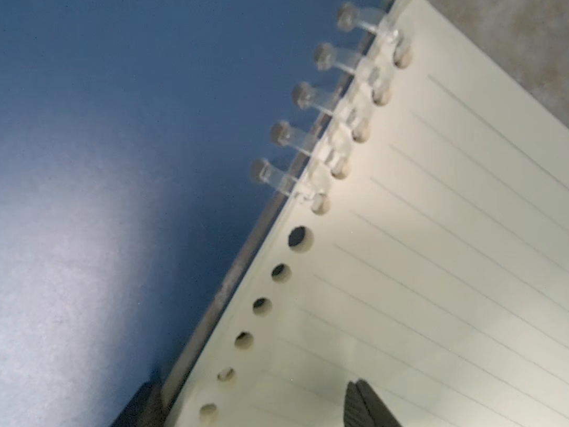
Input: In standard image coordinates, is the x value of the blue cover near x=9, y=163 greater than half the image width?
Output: no
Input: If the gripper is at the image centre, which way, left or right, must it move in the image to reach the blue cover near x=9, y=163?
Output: left
